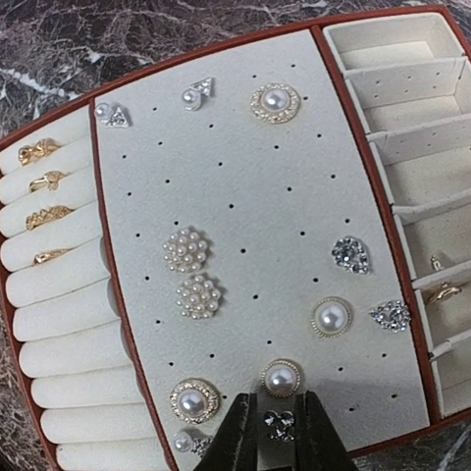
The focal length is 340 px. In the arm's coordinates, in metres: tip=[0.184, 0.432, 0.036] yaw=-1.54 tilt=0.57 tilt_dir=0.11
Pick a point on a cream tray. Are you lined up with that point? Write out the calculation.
Cream tray: pixel (393, 156)
Where the gripper would land: (276, 404)
Offset right in the picture: about 0.042 m
Offset up in the picture: about 0.083 m
Picture right, in the arm's axes = (cos(yaw), sin(yaw)) = (cos(-1.54), sin(-1.54)) = (0.031, -1.000)
Picture up, in the arm's axes = (-sin(yaw), cos(yaw)) = (1.000, 0.031)
Move = offset right * picture right + offset up * picture up = 0.042 * (0.031, -1.000) + 0.083 * (1.000, 0.031) = (0.084, -0.039) m
New position = tip + move = (0.184, 0.432) + (0.084, -0.039) = (0.268, 0.393) m
Distance to move = sqrt(0.084^2 + (-0.039)^2) = 0.093 m
Lined up (within 0.02 m)? 0.093 >= 0.02, so no
